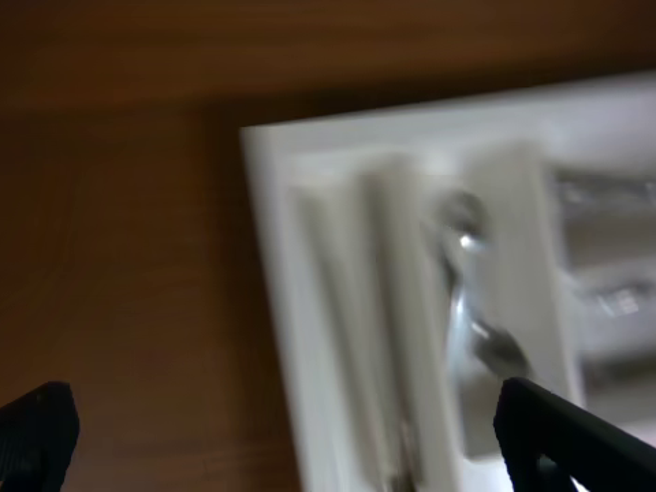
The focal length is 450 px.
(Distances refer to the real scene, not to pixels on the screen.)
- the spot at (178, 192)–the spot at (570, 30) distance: 315 mm
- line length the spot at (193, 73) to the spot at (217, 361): 200 mm
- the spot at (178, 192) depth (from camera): 296 mm
